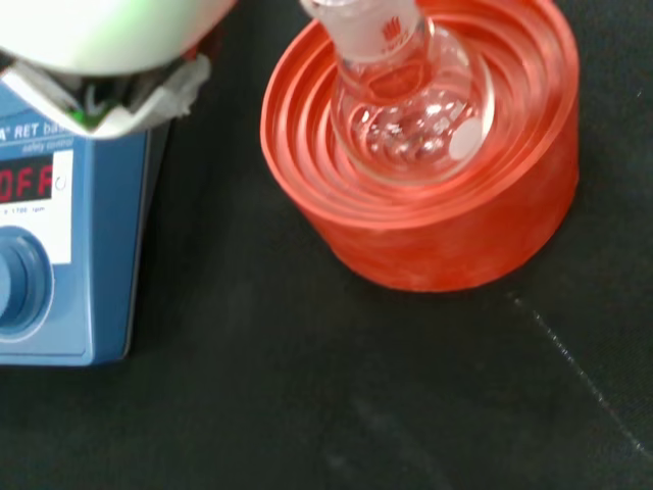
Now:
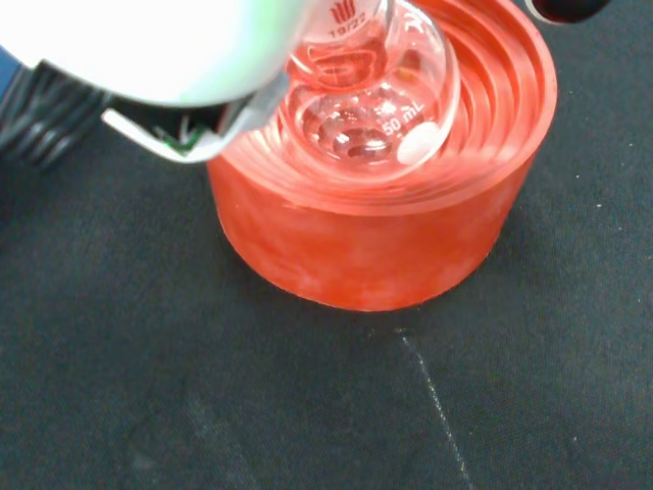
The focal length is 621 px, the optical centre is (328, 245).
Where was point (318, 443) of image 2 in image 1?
[469, 409]
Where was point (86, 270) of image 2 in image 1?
[244, 321]
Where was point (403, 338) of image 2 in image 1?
[515, 300]
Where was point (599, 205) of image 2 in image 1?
out of view
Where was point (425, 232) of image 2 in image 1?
[496, 213]
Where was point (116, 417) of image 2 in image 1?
[305, 430]
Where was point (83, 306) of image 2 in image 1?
[252, 351]
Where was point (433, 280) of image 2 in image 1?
[524, 243]
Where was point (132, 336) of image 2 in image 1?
[295, 363]
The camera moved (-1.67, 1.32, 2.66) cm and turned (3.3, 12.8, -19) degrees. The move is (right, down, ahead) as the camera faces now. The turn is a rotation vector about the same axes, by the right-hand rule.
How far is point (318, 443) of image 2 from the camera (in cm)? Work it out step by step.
Match in image 1: (469, 409)
Lens distortion: small
Without the rotation = (469, 409) rotated by (-3.3, -12.8, 19) degrees = (265, 459)
Parallax in x = 265 - 318 = -53 px
Pixels from centre = 265 - 328 = -63 px
Depth = (focal length · move right - pixels from centre · move ahead) / parallax = (621 · (-1.67) - (-63) · 2.66) / (-53) = (-1037.07 - (-167.58)) / (-53) = -869.49 / (-53) = 16.4 cm
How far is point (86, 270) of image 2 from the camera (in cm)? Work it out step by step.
Match in image 1: (244, 321)
Lens distortion: small
Without the rotation = (244, 321) rotated by (-3.3, -12.8, 19) degrees = (69, 305)
Parallax in y = 305 - 270 = 35 px
Pixels from centre = 305 - 245 = 60 px
Depth = (focal length · move down - pixels from centre · move ahead) / parallax = (621 · 1.32 - 60 · 2.66) / 35 = (819.72 - 159.6) / 35 = 660.12 / 35 = 18.9 cm
